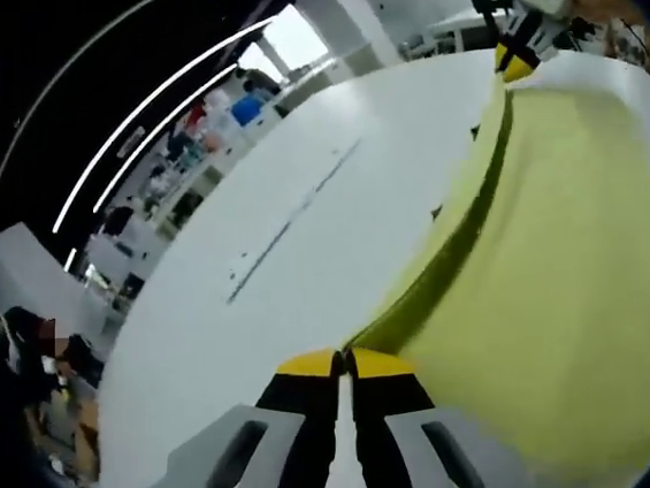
[request] Range to the spot at pixel (394, 114)? A rough figure will do. Spell it out.
[reply] thirty-five centimetres
[request] Please verify whether the lens is less than 10 centimetres from the wide white table near (298, 241). Yes or no?
[reply] no
[request] I'd like the distance from the camera to the spot at pixel (337, 313). A rough figure will do. Spell it out.
[reply] eighteen centimetres
[request] Check whether the distance from the camera to the spot at pixel (265, 172) is below 20 centimetres. Yes or no?
[reply] no
[request] Is the spot at pixel (285, 299) at a shallower depth than the spot at pixel (157, 121)? Yes or no?
[reply] yes
[request] Is the spot at pixel (247, 250) nearer the camera than the spot at pixel (165, 169) is? Yes or no?
[reply] yes
[request] Can you measure the wide white table near (298, 241) to the spot at pixel (394, 114)? A rough figure will do. Spell it out.
[reply] twenty-six centimetres
